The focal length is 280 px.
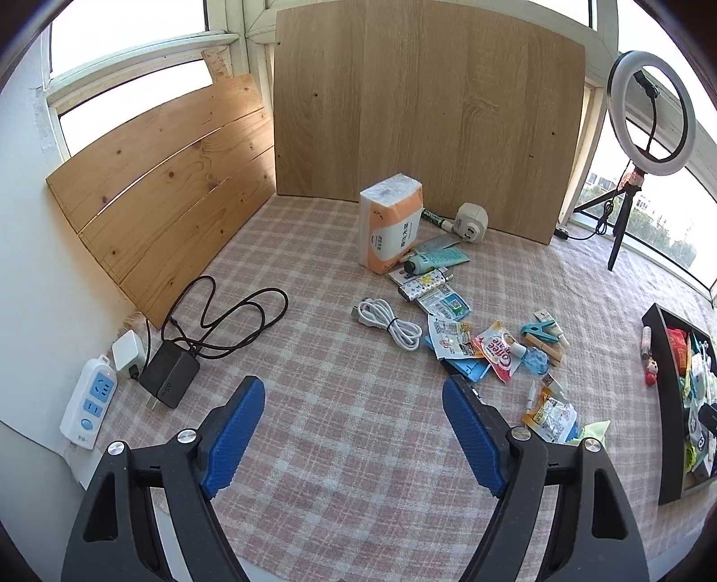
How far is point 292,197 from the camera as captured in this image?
50.2cm

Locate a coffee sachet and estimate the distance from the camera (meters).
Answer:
(498,352), 0.274 meters

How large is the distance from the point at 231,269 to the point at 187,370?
0.174 metres

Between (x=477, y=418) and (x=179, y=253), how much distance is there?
1.310ft

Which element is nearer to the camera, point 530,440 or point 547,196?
point 530,440

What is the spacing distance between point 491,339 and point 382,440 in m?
0.163

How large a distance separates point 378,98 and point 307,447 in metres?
0.486

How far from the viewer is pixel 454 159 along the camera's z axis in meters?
0.379

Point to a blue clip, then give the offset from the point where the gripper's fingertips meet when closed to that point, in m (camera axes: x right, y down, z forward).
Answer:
(538, 329), offset (0.227, -0.002, 0.152)

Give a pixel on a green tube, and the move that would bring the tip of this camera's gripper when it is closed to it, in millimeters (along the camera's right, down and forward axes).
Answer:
[437, 260], offset (111, -92, 221)

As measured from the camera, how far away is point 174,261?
325mm

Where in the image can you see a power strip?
(90, 399)

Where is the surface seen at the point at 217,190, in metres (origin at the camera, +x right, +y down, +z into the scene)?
(-0.221, -0.183, 0.379)

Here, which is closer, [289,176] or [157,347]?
[157,347]

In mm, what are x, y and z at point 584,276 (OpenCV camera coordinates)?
(407, -48, 358)

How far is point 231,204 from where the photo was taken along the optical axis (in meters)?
0.413

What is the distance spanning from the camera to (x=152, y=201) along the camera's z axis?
0.902ft

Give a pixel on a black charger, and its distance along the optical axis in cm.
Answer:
(170, 374), 22.9 cm

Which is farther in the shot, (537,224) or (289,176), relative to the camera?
(289,176)

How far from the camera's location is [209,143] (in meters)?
0.343

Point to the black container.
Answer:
[670, 403]

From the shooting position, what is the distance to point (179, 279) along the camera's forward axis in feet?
1.101

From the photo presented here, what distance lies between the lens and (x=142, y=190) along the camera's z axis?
25.6 centimetres
